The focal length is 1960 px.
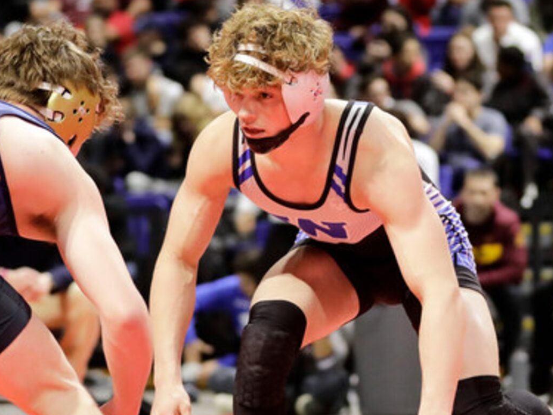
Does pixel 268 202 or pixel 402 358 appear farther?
pixel 402 358

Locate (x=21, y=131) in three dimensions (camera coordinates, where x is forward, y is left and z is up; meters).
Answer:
(4.33, 0.55, 0.17)

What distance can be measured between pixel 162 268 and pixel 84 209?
69cm

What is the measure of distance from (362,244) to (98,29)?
35.0ft

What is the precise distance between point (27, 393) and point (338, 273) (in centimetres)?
128

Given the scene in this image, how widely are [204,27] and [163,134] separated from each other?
1154 millimetres

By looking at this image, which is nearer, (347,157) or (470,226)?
(347,157)

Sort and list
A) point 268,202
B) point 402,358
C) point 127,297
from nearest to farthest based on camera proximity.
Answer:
point 127,297, point 268,202, point 402,358

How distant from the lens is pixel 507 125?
13.2 m

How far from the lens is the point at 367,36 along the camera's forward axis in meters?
15.0

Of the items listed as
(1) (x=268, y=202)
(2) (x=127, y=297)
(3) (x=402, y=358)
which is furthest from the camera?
(3) (x=402, y=358)

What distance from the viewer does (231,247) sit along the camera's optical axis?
40.1ft

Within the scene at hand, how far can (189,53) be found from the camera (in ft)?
49.5

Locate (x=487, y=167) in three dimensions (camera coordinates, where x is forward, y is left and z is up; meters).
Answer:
(11.94, -1.28, 0.24)

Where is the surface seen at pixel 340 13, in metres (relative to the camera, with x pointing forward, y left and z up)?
(15.37, -0.50, 1.52)

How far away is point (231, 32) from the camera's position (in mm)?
4719

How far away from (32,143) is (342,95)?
378 inches

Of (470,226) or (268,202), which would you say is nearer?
(268,202)

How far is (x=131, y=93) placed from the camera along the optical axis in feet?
50.3

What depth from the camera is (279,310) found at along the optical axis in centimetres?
511

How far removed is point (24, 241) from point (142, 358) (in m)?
5.20

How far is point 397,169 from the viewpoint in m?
4.78

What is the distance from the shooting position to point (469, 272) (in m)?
5.35
